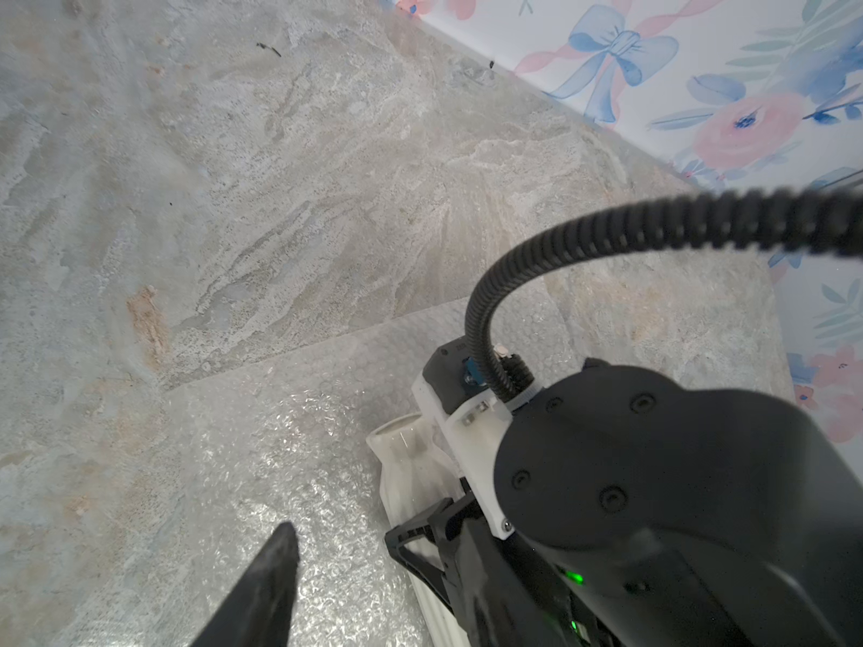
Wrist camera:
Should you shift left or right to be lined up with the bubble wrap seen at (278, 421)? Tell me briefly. From what I can see, left.
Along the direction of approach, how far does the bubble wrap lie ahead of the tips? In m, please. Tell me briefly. 0.155 m ahead.
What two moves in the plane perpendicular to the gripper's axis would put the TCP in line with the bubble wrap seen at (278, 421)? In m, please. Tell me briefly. Go 0.078 m to the left and 0.096 m down.
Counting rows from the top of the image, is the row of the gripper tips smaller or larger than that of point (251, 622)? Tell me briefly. The row number is smaller for the gripper tips.
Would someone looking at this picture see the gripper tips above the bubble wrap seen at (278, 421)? No.
